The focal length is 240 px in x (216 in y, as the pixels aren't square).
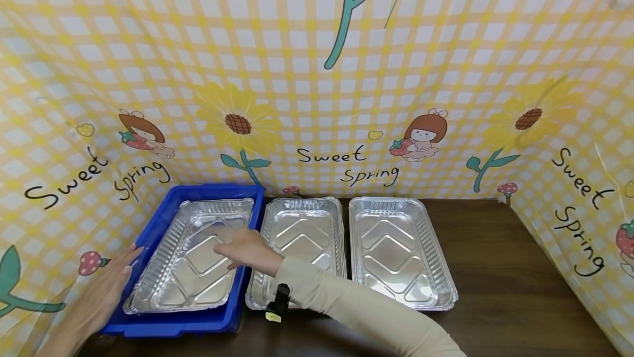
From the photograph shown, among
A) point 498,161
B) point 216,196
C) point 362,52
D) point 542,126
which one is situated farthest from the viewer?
point 216,196

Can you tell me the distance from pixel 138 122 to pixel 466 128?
2.297ft

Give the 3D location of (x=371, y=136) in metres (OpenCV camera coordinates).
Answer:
(0.096, -0.102, 0.525)

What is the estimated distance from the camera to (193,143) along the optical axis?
558 mm

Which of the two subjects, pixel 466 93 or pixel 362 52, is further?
pixel 466 93

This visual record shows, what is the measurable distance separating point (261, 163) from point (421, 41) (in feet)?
1.430

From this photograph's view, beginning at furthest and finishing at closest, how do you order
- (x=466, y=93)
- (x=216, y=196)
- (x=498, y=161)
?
(x=216, y=196)
(x=498, y=161)
(x=466, y=93)

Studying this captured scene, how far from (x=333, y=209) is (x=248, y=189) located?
24.1 cm

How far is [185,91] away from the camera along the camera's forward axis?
47.3 cm

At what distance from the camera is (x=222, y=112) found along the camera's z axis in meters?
0.491

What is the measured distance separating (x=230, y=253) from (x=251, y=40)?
358mm

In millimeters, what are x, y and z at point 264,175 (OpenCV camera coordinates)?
(-172, -9, 660)

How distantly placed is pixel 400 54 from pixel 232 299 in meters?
0.549

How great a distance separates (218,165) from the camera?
2.018ft

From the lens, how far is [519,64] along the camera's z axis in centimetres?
42.4

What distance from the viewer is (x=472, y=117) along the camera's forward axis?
1.663 feet

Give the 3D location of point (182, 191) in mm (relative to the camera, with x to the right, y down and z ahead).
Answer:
(-395, 38, 658)

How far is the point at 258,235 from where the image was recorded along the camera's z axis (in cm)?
40.9

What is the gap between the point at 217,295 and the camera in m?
0.515

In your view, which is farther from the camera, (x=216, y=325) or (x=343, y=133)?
(x=343, y=133)

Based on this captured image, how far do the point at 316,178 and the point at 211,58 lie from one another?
1.211 feet

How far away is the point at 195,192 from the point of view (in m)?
0.680

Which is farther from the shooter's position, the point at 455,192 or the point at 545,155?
the point at 455,192
